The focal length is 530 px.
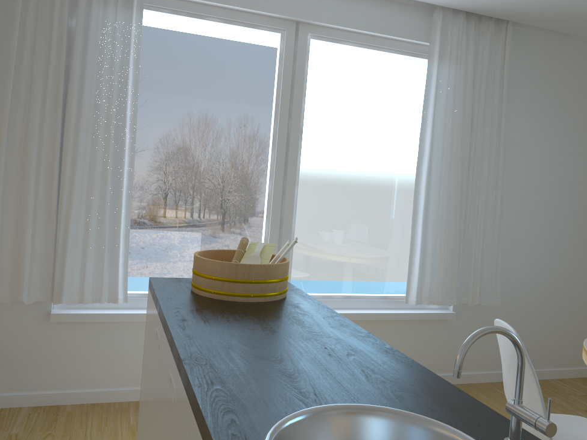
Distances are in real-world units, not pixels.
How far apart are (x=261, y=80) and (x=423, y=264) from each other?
5.61 feet

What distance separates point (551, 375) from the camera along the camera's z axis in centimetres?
436

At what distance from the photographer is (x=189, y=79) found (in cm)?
331

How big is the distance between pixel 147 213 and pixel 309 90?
4.40ft

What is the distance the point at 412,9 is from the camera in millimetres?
3675

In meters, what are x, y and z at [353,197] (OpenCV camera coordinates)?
(0.42, -0.16, 3.75)

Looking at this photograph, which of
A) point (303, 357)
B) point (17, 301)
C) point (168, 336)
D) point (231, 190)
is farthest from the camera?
point (231, 190)

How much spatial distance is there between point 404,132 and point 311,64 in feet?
2.78

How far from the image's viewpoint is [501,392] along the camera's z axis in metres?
3.96

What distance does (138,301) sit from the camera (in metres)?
3.30

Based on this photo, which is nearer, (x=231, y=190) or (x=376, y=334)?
(x=231, y=190)

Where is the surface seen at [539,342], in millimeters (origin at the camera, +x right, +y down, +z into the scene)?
(1939, 962, 4298)

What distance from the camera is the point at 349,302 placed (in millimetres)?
3779

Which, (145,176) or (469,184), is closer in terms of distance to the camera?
(145,176)

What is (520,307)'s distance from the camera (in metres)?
4.21

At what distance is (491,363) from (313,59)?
8.68 feet

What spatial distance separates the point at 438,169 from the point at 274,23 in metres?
1.51

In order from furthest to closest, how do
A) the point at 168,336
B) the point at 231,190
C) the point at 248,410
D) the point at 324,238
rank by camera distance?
1. the point at 324,238
2. the point at 231,190
3. the point at 168,336
4. the point at 248,410

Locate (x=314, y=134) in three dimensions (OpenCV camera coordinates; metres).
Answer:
(0.14, -0.59, 3.62)

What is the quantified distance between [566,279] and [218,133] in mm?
3015

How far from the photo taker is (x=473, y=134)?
3841 mm

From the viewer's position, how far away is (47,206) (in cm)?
296

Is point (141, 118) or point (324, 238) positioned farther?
point (324, 238)
